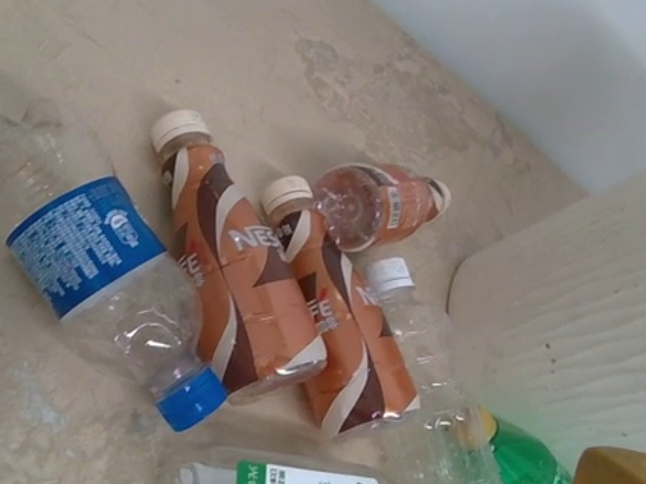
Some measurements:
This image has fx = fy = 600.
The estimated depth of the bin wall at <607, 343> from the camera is sixteen inches.
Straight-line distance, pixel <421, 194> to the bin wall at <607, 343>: six inches.
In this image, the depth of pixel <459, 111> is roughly twenty-seven inches.
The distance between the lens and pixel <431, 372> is fifteen inches.
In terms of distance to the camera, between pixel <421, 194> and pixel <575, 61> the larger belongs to pixel <575, 61>.
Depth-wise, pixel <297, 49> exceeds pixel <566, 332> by three inches.
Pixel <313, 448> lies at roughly fourteen inches from the camera.
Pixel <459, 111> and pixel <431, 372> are fifteen inches apart.
